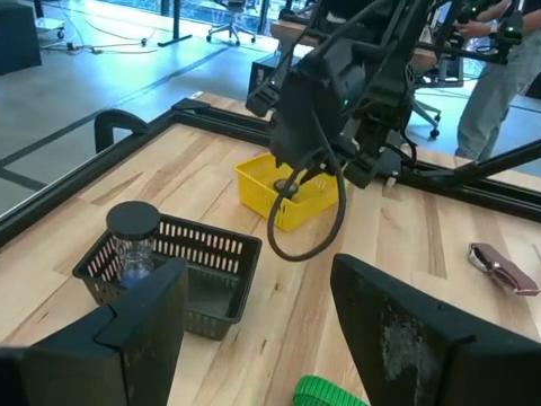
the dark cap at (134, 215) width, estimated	44mm.
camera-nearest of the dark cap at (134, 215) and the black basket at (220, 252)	The dark cap.
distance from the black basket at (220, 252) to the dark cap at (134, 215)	117mm.
